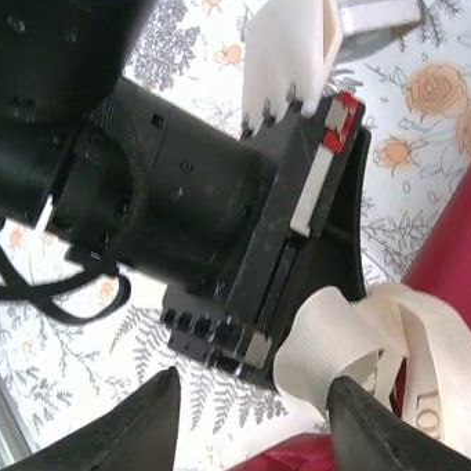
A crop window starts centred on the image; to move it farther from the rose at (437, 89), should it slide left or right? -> left
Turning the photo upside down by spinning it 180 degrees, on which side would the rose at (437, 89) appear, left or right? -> left
